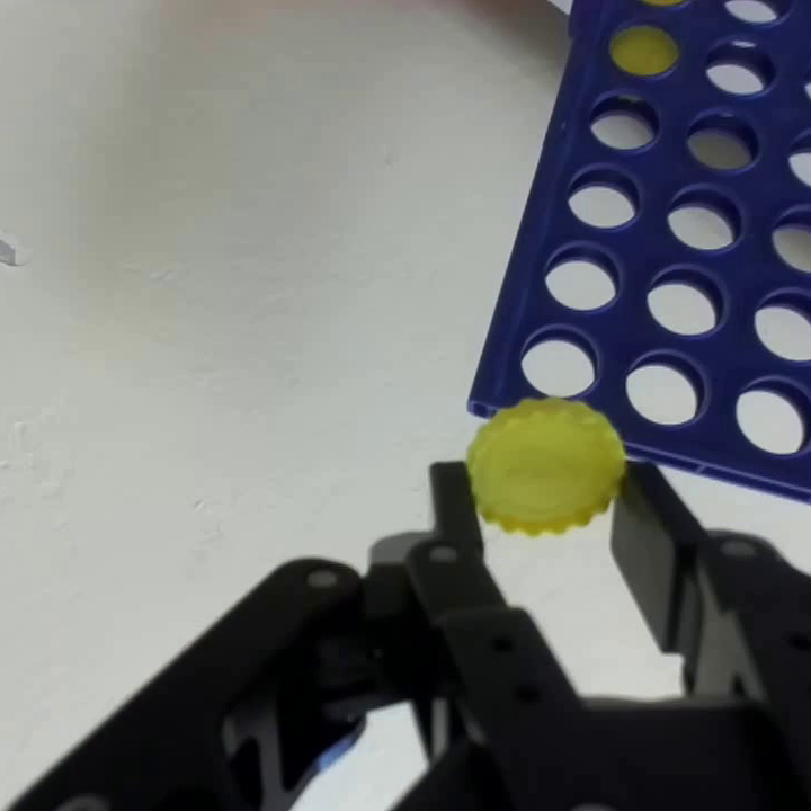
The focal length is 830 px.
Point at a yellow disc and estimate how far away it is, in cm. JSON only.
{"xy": [545, 452], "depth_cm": 15.7}
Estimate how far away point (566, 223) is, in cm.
28.4
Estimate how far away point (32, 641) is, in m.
0.332
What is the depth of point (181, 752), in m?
0.086
